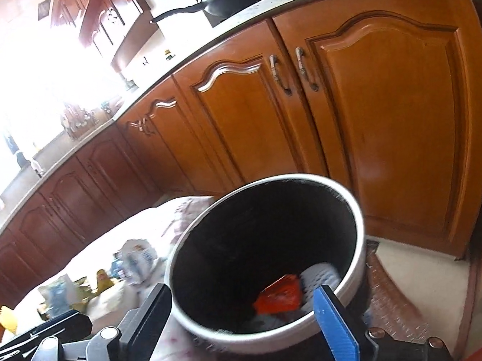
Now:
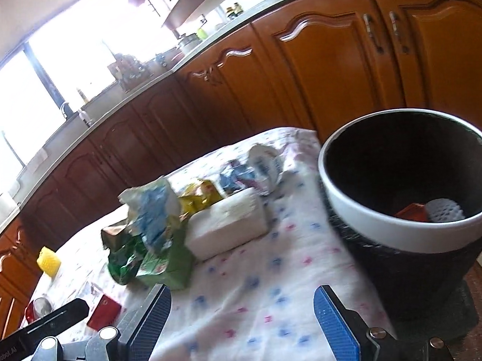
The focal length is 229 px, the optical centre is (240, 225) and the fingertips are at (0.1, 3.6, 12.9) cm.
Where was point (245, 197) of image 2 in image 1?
[117, 290]
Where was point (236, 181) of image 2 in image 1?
[118, 271]
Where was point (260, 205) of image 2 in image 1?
[129, 296]
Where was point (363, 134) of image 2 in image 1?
[234, 207]
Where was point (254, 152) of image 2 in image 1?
[125, 250]
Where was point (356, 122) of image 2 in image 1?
[228, 197]
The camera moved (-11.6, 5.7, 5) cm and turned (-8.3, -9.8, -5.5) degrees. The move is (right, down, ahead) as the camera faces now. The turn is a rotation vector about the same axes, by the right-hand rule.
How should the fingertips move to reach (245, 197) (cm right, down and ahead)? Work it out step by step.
Match in image 1: (117, 290)
Lens distortion: too large to triangulate
Depth: about 22.4 cm
Right of the camera = (x - centre x) * depth / focal length = (245 - 240) * 22.4 / 229 = 0.5 cm
Down from the camera = (y - centre y) * depth / focal length = (197 - 225) * 22.4 / 229 = -2.7 cm
Offset = (right, down, depth) - fingertips = (0.5, -2.7, 22.4) - (0.1, 3.6, 12.9) = (0.4, -6.3, 9.5) cm
Would closing now pinch that exact spot? no
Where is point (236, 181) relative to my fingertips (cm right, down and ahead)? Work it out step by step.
Match in image 1: (118, 271)
Lens distortion: too large to triangulate
Depth: about 26.3 cm
Right of the camera: about -0.5 cm
Down from the camera: about -5.2 cm
Offset = (right, down, depth) - fingertips = (-0.5, -5.2, 26.3) - (0.1, 3.6, 12.9) = (-0.6, -8.8, 13.4) cm
Would closing now pinch that exact spot? no
